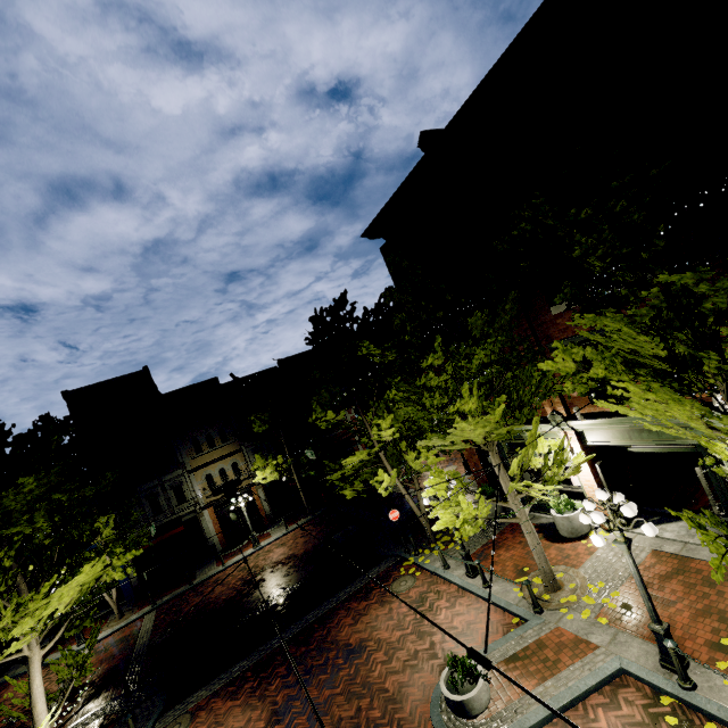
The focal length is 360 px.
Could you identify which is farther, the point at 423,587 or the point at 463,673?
the point at 423,587

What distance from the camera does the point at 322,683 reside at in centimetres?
1052

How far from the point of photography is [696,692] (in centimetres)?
661

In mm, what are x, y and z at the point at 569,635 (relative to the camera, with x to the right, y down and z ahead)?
(4944, 6533, 8766)

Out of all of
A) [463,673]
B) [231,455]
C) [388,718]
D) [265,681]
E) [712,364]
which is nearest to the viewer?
[712,364]

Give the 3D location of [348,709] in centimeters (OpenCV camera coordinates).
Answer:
(-39, 885, 933)

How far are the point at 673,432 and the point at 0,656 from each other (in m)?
14.7

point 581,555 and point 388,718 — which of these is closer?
point 388,718

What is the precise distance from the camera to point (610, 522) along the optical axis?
285 inches

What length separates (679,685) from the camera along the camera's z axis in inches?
267

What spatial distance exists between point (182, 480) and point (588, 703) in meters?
26.5

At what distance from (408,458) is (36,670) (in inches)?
465

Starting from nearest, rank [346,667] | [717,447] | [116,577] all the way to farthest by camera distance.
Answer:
1. [717,447]
2. [116,577]
3. [346,667]

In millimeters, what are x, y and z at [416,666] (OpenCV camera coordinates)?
(1424, 8128, 9797)

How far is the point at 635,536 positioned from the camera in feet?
36.4

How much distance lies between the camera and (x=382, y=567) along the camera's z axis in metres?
15.5

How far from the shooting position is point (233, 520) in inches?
1088

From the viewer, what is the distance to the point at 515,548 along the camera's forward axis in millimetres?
12883

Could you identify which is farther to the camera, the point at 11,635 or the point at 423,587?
the point at 423,587

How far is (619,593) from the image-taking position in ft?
30.6

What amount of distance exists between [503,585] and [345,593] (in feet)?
21.4

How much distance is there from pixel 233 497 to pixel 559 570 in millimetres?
15121

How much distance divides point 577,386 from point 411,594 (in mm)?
9872
